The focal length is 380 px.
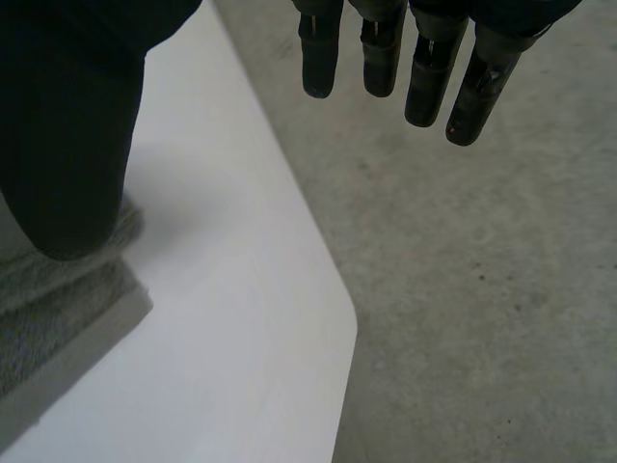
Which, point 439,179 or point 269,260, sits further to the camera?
point 439,179

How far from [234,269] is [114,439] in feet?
0.581

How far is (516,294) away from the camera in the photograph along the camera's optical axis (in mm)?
589

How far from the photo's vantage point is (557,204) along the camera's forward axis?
53.2cm

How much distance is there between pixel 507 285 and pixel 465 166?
203 millimetres

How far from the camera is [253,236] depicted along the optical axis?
0.412 metres

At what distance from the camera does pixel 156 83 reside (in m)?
0.343

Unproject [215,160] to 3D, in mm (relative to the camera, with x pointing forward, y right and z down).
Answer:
(395, -93, -70)

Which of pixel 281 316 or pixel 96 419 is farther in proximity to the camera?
pixel 281 316

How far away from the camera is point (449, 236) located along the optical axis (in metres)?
0.583

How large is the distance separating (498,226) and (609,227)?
0.469 feet

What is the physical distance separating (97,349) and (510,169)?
538mm

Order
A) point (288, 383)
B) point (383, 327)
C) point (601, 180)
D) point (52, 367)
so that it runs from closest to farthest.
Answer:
point (52, 367) → point (288, 383) → point (601, 180) → point (383, 327)

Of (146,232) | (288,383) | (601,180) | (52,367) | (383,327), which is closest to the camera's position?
(52,367)

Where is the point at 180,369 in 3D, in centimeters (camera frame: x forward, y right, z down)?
(25.4, -8.3, 9.5)

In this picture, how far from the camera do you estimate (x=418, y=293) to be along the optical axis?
627mm

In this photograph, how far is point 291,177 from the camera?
59.8 cm

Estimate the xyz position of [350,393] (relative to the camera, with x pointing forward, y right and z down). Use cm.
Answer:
(72.8, 8.7, 31.6)

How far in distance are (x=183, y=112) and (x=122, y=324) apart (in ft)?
0.729

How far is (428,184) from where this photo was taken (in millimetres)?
565

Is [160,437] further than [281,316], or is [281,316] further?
[281,316]

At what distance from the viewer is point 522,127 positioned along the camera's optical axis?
0.510 meters

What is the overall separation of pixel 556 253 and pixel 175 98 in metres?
0.554
